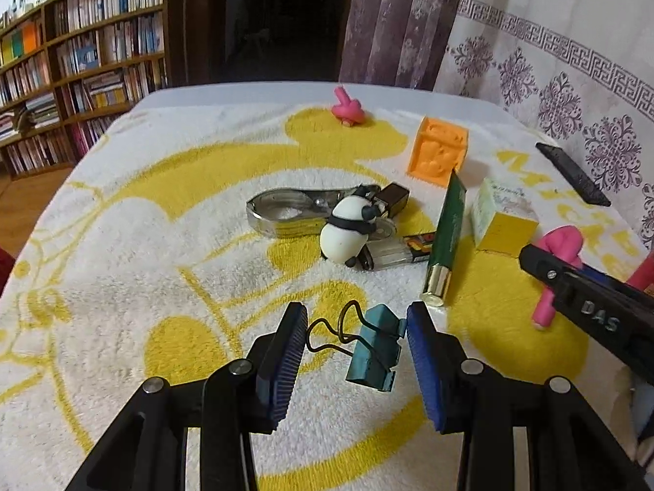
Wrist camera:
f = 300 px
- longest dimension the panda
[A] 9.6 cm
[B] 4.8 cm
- [B]
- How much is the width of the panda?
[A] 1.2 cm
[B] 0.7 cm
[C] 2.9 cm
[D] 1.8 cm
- [C]
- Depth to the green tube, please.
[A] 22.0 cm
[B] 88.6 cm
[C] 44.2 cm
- [A]
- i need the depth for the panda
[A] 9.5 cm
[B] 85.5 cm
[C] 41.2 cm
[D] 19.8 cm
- [D]
